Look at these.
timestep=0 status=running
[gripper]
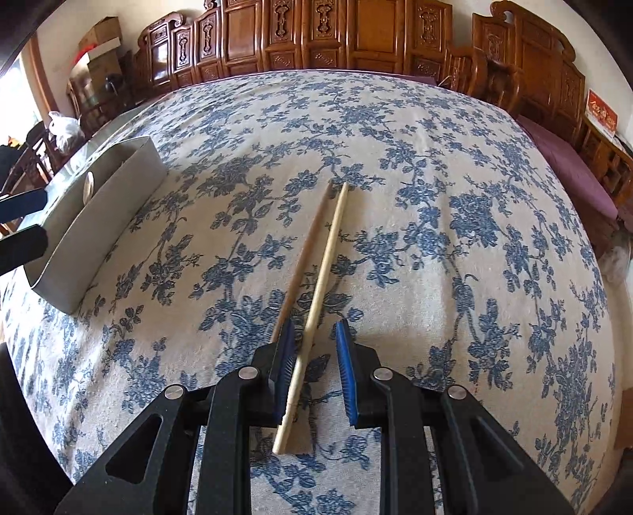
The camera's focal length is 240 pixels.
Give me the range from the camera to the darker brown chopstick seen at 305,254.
approx. 16 centimetres
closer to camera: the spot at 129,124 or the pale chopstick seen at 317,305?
the pale chopstick seen at 317,305
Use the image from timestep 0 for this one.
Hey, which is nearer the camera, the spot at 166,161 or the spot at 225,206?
the spot at 225,206
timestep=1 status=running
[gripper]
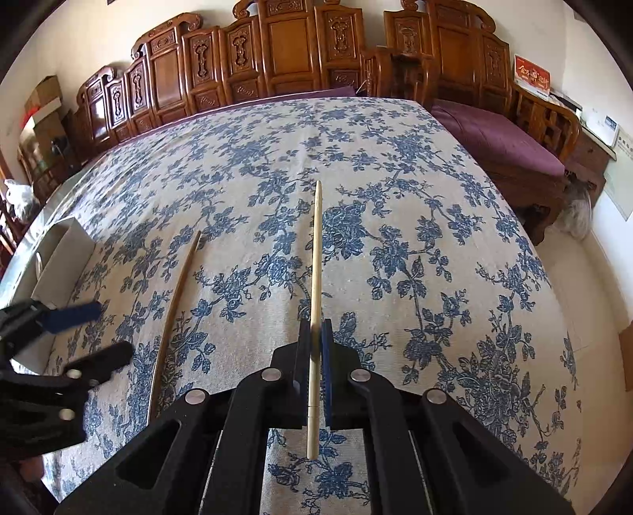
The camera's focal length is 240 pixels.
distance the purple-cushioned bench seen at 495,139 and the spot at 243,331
approx. 83 centimetres
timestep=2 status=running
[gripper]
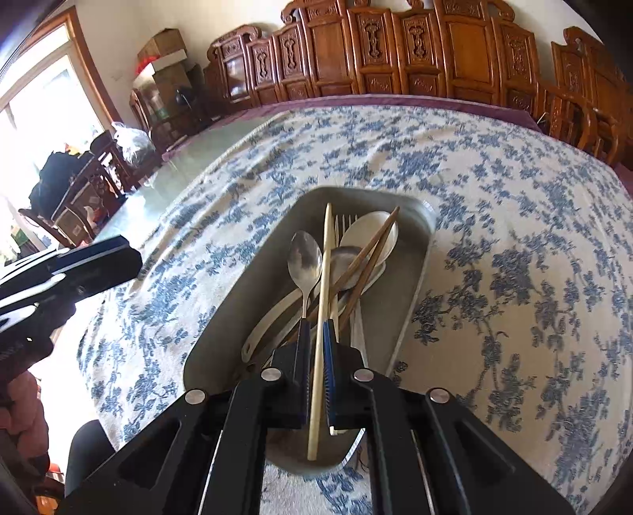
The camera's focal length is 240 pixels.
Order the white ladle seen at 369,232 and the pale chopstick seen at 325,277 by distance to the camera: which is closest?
the pale chopstick
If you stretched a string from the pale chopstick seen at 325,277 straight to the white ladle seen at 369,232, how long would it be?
approx. 6 centimetres
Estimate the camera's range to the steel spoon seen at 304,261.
approx. 19 centimetres
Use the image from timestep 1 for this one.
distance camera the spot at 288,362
approx. 9 centimetres
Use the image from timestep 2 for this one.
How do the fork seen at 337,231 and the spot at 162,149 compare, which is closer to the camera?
the fork seen at 337,231
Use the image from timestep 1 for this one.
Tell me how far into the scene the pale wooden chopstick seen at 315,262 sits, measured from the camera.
approx. 15 centimetres
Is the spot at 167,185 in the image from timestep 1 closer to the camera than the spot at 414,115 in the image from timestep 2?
yes
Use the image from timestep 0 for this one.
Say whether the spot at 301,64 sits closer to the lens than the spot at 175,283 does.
no
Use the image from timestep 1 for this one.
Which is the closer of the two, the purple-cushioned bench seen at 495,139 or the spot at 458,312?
the spot at 458,312
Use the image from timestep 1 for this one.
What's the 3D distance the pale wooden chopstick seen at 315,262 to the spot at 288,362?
approx. 7 centimetres
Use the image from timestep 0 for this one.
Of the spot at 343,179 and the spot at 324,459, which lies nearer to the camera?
the spot at 324,459
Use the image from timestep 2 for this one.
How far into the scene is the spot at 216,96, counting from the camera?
approx. 140 centimetres
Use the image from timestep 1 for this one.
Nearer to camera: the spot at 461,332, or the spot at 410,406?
the spot at 410,406
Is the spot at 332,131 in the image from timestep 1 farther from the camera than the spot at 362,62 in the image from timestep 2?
no
